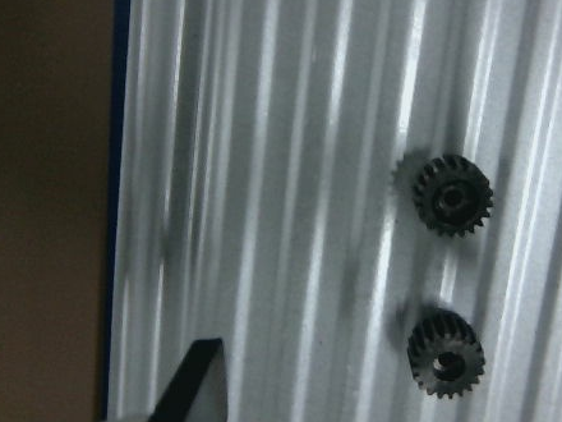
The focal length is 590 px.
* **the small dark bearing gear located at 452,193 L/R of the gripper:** right
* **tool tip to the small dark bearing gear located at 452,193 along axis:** 0.9 cm
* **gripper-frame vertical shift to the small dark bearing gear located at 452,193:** 4.1 cm up
